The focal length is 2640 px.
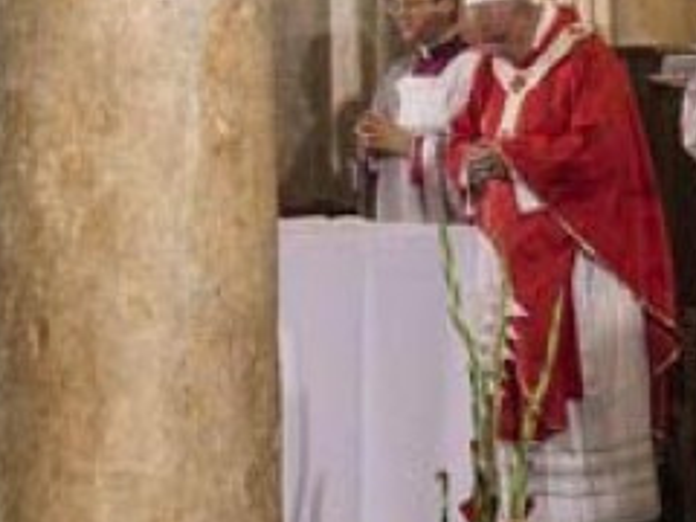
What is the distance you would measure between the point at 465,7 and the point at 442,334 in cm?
232

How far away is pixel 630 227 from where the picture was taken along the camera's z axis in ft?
25.9

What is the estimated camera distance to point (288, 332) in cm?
564

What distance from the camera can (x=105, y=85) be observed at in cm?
339

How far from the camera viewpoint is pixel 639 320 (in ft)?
26.1

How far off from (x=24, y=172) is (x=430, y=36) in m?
5.12

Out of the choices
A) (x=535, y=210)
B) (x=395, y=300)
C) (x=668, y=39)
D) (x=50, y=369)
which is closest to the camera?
(x=50, y=369)

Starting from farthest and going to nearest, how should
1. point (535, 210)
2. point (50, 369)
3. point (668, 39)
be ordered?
point (668, 39) > point (535, 210) > point (50, 369)

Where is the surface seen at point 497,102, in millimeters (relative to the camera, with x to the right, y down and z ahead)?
(453, -481, 8088)

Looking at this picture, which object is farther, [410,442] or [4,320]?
[410,442]

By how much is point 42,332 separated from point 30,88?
318 mm

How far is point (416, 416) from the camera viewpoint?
607 centimetres

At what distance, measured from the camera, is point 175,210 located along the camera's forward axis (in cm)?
341

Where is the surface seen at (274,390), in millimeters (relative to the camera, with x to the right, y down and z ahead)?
(-100, 173, 3556)

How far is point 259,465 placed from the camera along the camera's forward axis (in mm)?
3497

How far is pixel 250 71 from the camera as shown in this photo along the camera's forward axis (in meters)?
3.52

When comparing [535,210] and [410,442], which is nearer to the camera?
[410,442]

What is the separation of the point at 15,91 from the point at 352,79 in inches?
274

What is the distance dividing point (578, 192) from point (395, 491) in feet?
6.75

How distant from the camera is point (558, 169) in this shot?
25.7ft

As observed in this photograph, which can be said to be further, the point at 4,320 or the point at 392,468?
the point at 392,468

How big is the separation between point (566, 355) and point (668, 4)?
6.85 feet

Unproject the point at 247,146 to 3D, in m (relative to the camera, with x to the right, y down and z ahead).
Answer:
(-0.13, -0.15, 3.51)
